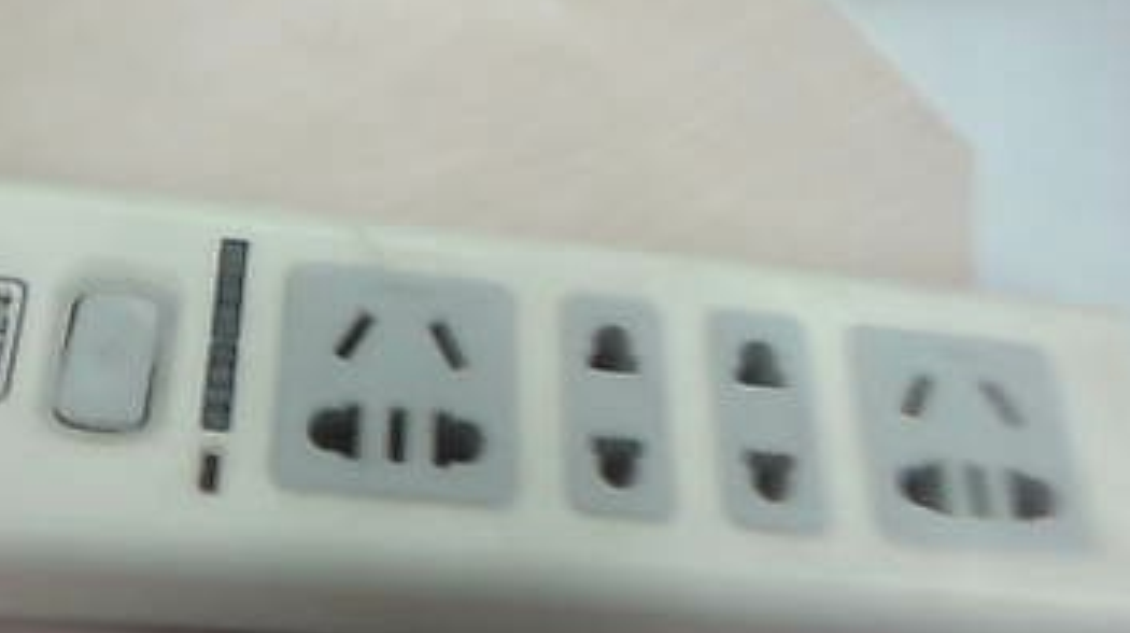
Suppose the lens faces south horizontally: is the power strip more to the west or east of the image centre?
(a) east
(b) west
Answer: a
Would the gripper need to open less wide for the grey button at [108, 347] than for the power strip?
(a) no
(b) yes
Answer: b
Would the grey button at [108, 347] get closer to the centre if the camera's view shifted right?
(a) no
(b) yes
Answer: a
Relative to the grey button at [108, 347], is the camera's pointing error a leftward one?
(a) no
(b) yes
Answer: a
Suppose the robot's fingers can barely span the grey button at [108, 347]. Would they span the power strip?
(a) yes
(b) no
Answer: b
